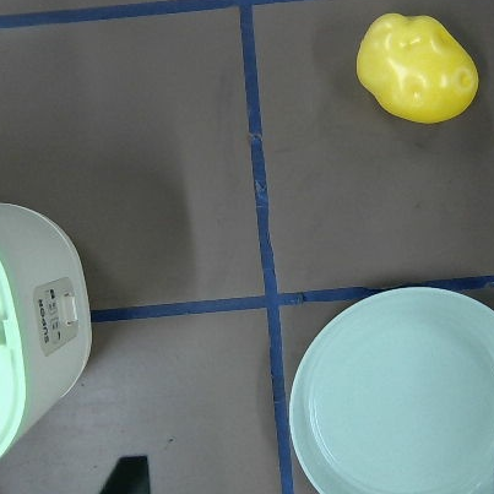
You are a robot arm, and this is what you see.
The side offset from the fingertips to the pepper works out to 86 mm to the right.
To be level with the pepper, the gripper must still advance 264 mm.
